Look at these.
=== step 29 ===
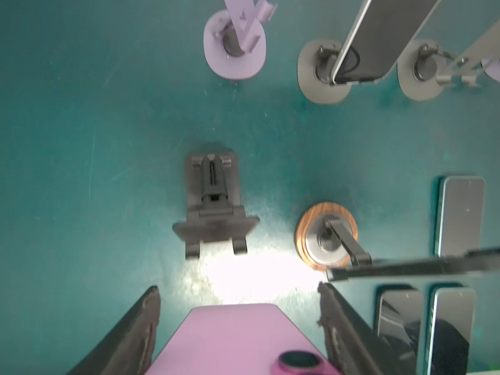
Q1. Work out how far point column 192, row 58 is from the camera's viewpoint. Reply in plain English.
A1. In this image, the depth of point column 192, row 58 is roughly 264 millimetres.

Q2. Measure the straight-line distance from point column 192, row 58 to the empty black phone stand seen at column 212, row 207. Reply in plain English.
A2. Point column 192, row 58 and the empty black phone stand seen at column 212, row 207 sit about 196 millimetres from each other.

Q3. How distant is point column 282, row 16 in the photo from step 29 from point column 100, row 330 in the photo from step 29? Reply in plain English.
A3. The real-world distance between point column 100, row 330 in the photo from step 29 and point column 282, row 16 in the photo from step 29 is approximately 461 millimetres.

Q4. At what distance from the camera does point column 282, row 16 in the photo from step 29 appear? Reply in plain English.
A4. From where the picture was taken, point column 282, row 16 in the photo from step 29 is about 282 millimetres away.

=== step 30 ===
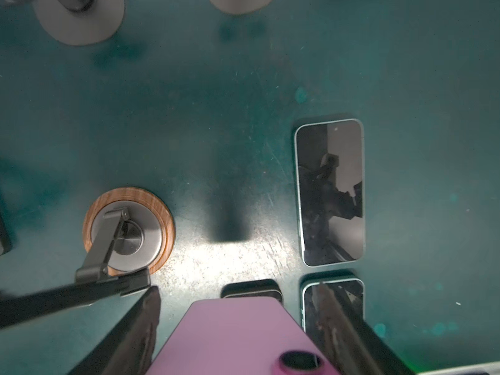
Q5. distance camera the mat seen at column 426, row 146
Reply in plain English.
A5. The picture puts the mat seen at column 426, row 146 at a depth of 246 millimetres.

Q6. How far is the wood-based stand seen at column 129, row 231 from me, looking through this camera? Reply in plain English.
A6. Seen from the camera, the wood-based stand seen at column 129, row 231 lies at a depth of 206 millimetres.

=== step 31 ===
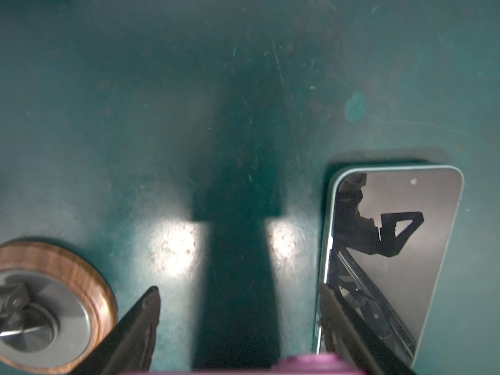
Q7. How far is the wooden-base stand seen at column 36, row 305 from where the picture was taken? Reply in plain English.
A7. From the viewpoint of this photo, the wooden-base stand seen at column 36, row 305 is 120 millimetres away.

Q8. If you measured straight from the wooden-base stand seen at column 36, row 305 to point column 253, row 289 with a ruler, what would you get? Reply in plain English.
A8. The actual distance between the wooden-base stand seen at column 36, row 305 and point column 253, row 289 is close to 132 millimetres.

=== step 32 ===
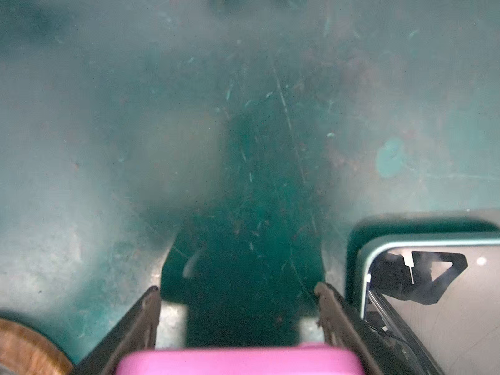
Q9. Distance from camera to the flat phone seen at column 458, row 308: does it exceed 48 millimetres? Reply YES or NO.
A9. YES

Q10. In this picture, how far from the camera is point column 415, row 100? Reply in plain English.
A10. The range from the camera to point column 415, row 100 is 85 millimetres.

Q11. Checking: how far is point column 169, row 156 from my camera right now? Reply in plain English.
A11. The z-distance from the camera to point column 169, row 156 is 86 millimetres.

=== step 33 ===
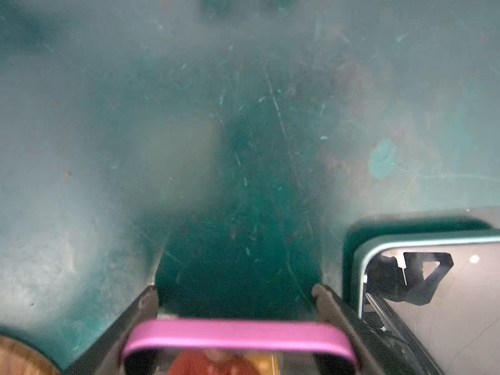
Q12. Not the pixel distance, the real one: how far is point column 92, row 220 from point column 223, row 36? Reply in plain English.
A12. From point column 92, row 220 to point column 223, row 36 it is 90 millimetres.

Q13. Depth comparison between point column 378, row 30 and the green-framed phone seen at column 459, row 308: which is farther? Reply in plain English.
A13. Comparing the green-framed phone seen at column 459, row 308 and point column 378, row 30, the more distant object is the green-framed phone seen at column 459, row 308.

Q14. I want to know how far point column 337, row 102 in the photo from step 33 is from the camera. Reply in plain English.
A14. The camera sees point column 337, row 102 in the photo from step 33 at a depth of 85 millimetres.

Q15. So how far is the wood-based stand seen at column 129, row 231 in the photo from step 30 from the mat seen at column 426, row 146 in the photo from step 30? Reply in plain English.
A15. The wood-based stand seen at column 129, row 231 in the photo from step 30 and the mat seen at column 426, row 146 in the photo from step 30 sit about 329 millimetres from each other.

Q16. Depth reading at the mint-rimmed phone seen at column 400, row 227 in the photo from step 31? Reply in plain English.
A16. The camera sees the mint-rimmed phone seen at column 400, row 227 in the photo from step 31 at a depth of 134 millimetres.

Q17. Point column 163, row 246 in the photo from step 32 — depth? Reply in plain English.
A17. The depth at point column 163, row 246 in the photo from step 32 is 94 millimetres.

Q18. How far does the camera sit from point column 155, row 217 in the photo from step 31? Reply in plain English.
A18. Point column 155, row 217 in the photo from step 31 appears at a camera distance of 123 millimetres.

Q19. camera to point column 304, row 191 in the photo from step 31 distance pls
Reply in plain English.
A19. Looking through the camera, point column 304, row 191 in the photo from step 31 is about 127 millimetres away.

